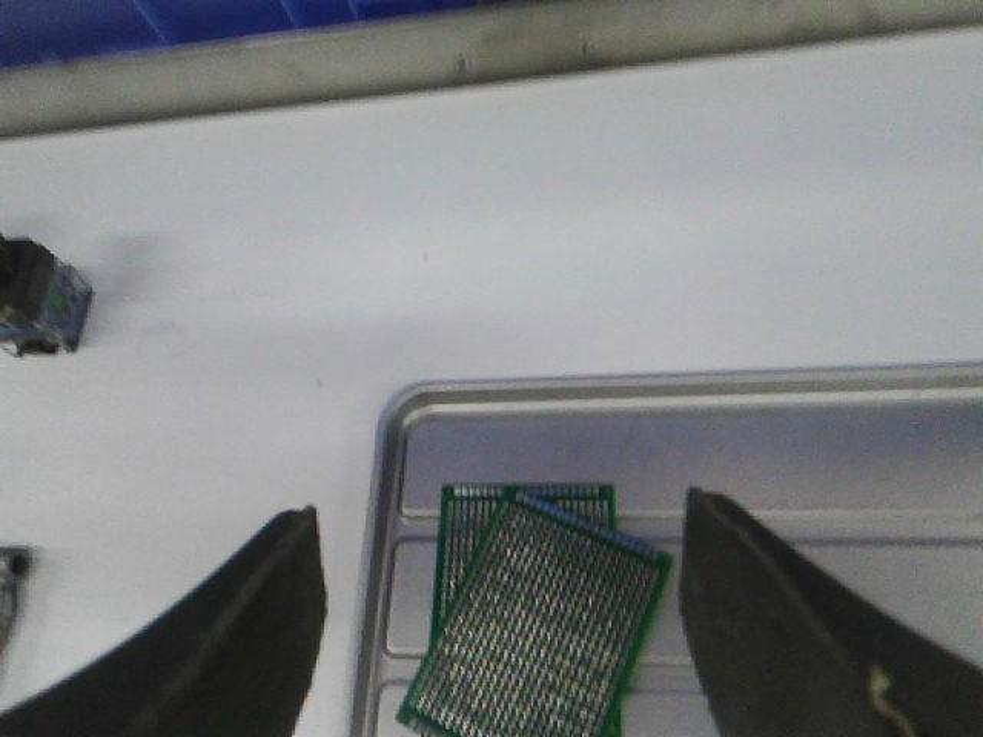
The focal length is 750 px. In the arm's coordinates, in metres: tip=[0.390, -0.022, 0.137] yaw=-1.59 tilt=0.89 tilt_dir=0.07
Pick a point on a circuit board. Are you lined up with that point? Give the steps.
Circuit board: at (535, 636)
Going straight down, the gripper lands at: (556, 677)
Offset right in the image ≈ -0.006 m
Offset up in the image ≈ 0.012 m
Image right, in the arm's axes = (cos(yaw), sin(yaw)) = (cos(-1.59), sin(-1.59)) = (-0.019, -1.000)
Image up, in the arm's axes = (-sin(yaw), cos(yaw)) = (1.000, -0.019)
Move = offset right × image right + offset up × image up = -0.006 × (-0.019, -1.000) + 0.012 × (1.000, -0.019) = (0.012, 0.006) m
Goal = tip + move = (0.390, -0.022) + (0.012, 0.006) = (0.402, -0.016) m
Distance to move = √(0.012² + 0.006²) = 0.013 m
Lined up (within 0.02 m)? 0.013 < 0.02, so yes
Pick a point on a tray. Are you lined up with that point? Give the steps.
Tray: at (615, 396)
Going straight down, the gripper lands at: (556, 677)
Offset right in the image ≈ 0.026 m
Offset up in the image ≈ 0.093 m
Image right, in the arm's axes = (cos(yaw), sin(yaw)) = (cos(-1.59), sin(-1.59)) = (-0.019, -1.000)
Image up, in the arm's axes = (-sin(yaw), cos(yaw)) = (1.000, -0.019)
Move = offset right × image right + offset up × image up = 0.026 × (-0.019, -1.000) + 0.093 × (1.000, -0.019) = (0.093, -0.028) m
Goal = tip + move = (0.390, -0.022) + (0.093, -0.028) = (0.483, -0.050) m
Distance to move = √(0.093² + (-0.028)²) = 0.097 m
Lined up (within 0.02 m)? 0.097 ≥ 0.02, so no
